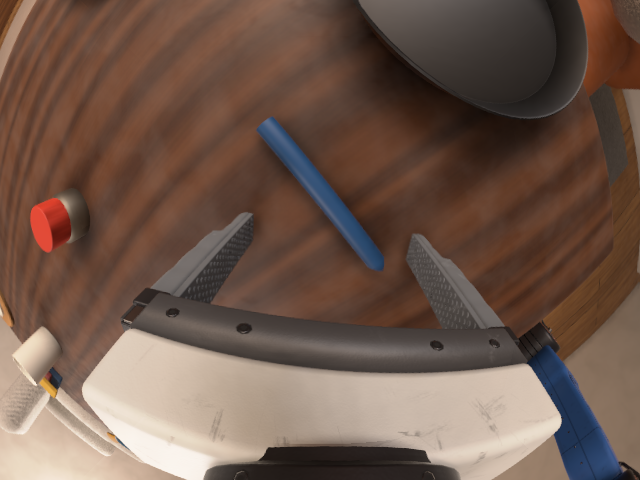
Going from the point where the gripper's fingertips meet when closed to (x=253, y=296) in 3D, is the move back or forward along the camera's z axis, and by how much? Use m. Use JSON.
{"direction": "forward", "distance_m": 0.031}

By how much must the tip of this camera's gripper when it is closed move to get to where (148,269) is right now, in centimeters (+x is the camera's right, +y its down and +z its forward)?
(-19.2, 3.4, 2.6)

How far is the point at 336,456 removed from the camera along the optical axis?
1.35 inches

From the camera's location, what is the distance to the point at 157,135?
182mm

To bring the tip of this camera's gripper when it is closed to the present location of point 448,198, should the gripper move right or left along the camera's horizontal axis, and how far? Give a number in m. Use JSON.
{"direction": "right", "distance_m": 0.096}

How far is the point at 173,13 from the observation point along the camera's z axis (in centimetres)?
13.7

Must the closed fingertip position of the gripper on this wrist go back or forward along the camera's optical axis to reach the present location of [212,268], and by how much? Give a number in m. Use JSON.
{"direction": "back", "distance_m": 0.079}

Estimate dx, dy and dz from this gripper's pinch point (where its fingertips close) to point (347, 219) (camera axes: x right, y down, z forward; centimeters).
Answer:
(1.0, -1.3, -1.8)

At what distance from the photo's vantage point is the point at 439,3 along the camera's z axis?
0.127 meters

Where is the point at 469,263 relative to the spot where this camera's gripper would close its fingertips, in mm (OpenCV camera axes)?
(131, 25, 9)

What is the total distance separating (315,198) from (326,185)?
12 mm

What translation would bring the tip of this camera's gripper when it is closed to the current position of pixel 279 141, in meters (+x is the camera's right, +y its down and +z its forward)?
(-0.038, -0.065, -0.039)

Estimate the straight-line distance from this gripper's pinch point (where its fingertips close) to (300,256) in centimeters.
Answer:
3.3

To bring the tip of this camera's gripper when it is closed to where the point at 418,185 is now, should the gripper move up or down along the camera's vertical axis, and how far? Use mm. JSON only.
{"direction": "up", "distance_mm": 41}

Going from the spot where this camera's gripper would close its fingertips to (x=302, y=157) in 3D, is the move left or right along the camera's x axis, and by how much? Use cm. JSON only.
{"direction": "left", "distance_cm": 2.2}

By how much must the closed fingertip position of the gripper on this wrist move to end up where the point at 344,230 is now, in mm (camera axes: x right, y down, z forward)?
(8, -5, -15)

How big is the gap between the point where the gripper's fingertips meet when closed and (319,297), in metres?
0.063

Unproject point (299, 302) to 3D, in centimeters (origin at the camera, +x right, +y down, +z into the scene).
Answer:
(-1.9, 5.9, 23.9)

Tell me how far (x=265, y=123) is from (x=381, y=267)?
14.1cm
